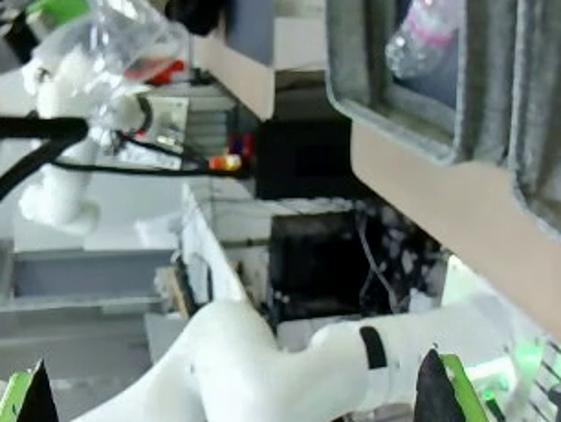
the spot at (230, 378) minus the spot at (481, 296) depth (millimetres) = -197
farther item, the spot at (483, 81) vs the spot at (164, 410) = spot at (164, 410)
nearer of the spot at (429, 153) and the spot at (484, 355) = spot at (429, 153)
